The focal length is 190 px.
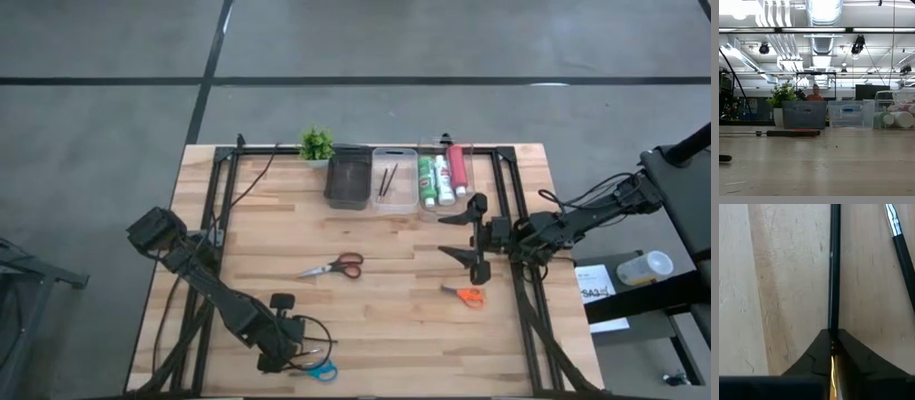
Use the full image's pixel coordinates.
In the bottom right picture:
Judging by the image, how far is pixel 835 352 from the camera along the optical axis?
9.4cm

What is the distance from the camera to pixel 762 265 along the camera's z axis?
0.097m

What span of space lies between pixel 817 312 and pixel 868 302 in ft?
0.093

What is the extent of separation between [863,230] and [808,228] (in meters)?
0.028

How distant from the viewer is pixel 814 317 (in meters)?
0.100

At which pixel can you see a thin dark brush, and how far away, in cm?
(833, 267), 9.7 cm

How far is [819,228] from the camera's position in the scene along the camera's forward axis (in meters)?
0.095

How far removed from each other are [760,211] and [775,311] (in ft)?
0.171

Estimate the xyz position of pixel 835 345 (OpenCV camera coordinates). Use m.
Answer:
(0.009, 0.022, 0.092)

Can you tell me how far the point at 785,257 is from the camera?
9.6 centimetres

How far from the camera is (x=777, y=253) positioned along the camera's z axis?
9.6cm

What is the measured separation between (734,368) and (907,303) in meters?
0.102

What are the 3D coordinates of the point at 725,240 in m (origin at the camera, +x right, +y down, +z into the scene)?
(-0.047, -0.032, 0.095)

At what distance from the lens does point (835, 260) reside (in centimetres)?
9.6

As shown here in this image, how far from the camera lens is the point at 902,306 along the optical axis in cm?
10.0
